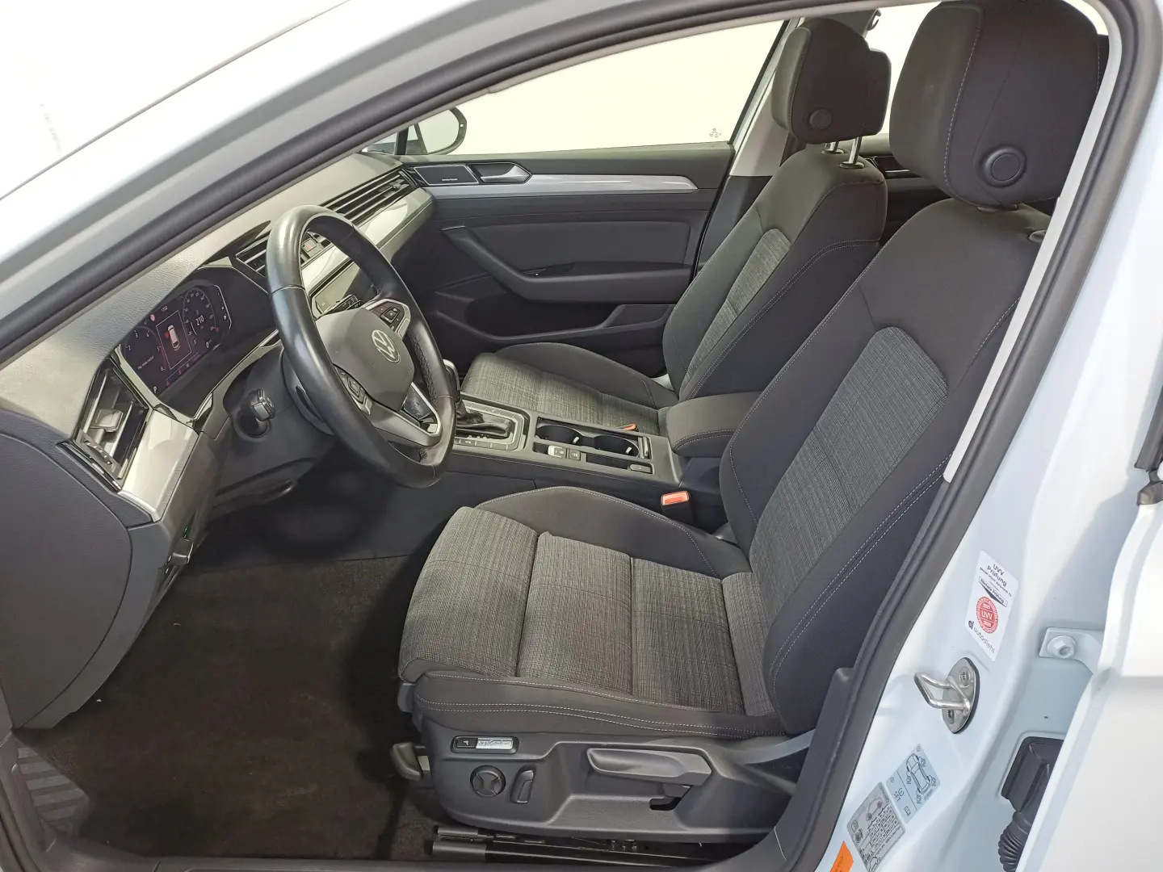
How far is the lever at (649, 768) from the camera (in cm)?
97.5
